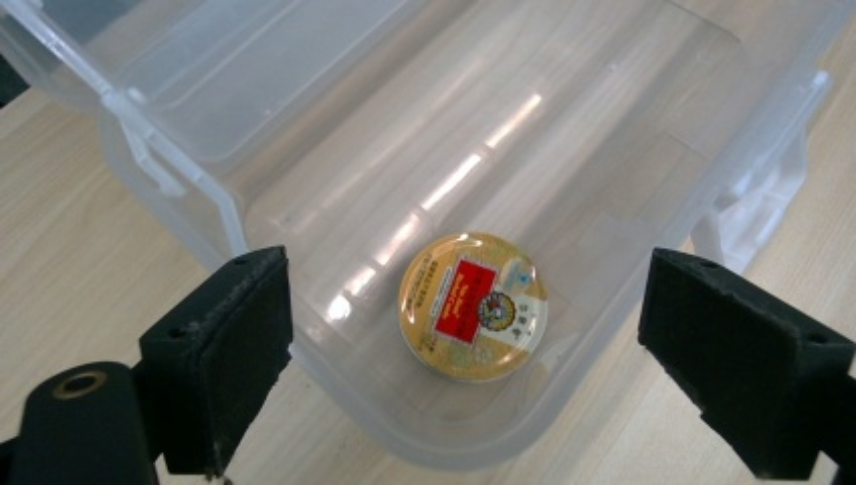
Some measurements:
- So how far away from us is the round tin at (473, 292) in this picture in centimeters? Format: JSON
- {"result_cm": 20.7}
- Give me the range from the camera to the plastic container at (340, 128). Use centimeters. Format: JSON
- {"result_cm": 27.1}
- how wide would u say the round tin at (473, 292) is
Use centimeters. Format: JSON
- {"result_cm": 6.8}
